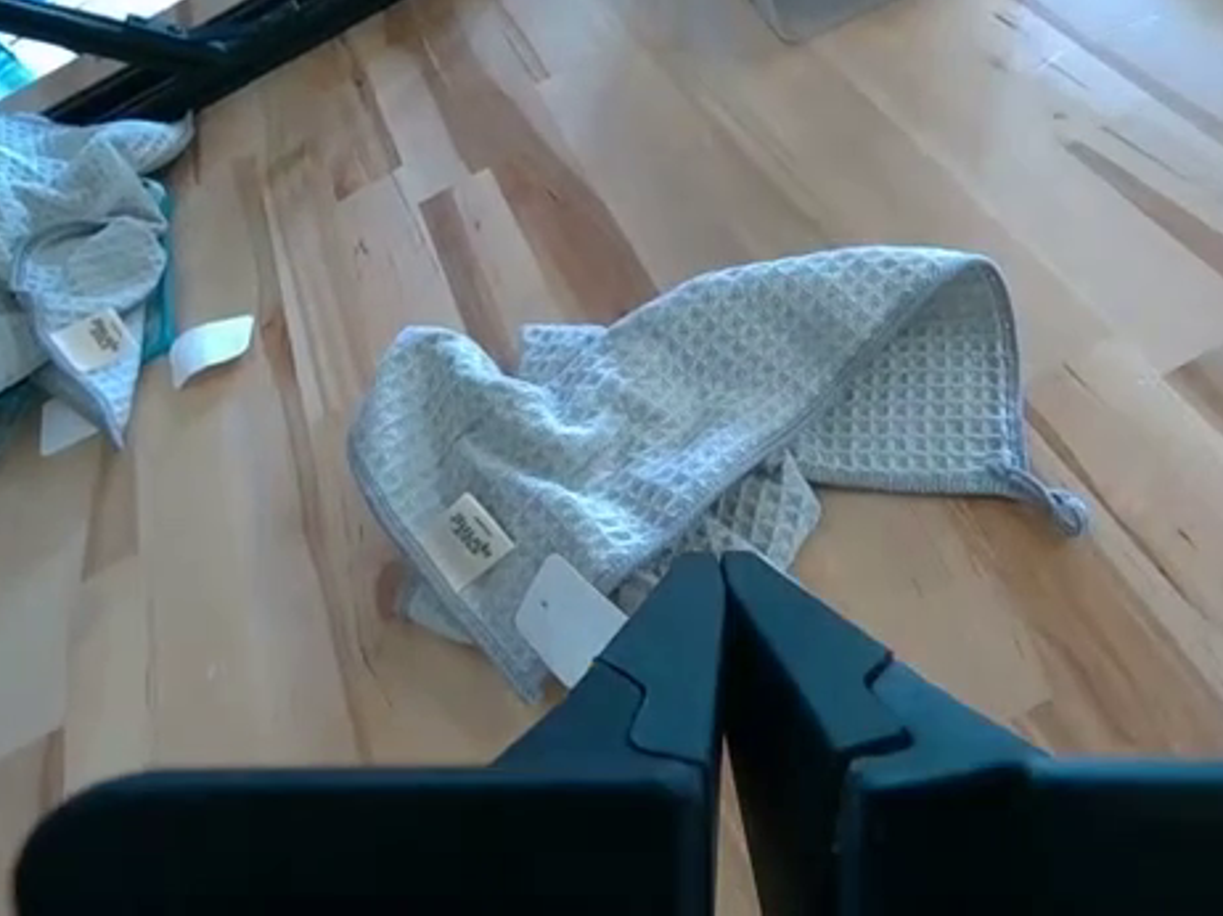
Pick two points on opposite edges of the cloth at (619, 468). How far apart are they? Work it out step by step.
Actual size ≈ 22.7 cm
Edge pixels: (394, 537), (1014, 349)
Size in the image = sqrt((1014 - 394)^2 + (537 - 349)^2) = 648 px
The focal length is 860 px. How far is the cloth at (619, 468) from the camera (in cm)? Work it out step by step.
Depth = focal length * actual size / size in the image = 860 * 22.7 / 648 = 30.1 cm
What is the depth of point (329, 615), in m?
0.347
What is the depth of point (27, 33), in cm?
52.8
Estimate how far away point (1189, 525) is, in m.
0.269
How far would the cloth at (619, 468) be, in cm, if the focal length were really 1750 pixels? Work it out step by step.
Depth = focal length * actual size / size in the image = 1750 * 22.7 / 648 = 61.3 cm
